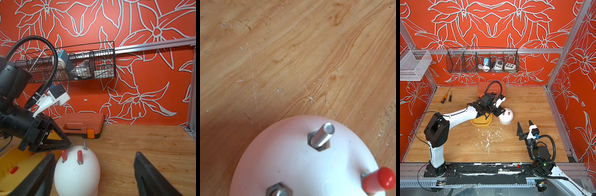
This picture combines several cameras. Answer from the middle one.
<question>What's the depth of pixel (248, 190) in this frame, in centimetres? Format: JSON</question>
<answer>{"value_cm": 12.6}</answer>
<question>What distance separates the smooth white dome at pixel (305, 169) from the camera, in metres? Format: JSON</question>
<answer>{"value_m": 0.122}</answer>
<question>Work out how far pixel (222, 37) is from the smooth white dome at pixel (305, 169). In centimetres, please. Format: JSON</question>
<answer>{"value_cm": 22.6}</answer>
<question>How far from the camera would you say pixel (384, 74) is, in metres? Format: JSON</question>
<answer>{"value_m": 0.313}</answer>
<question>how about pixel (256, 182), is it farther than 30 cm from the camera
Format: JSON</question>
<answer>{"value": false}</answer>
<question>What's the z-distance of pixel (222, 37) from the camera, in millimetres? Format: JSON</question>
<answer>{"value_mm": 284}</answer>
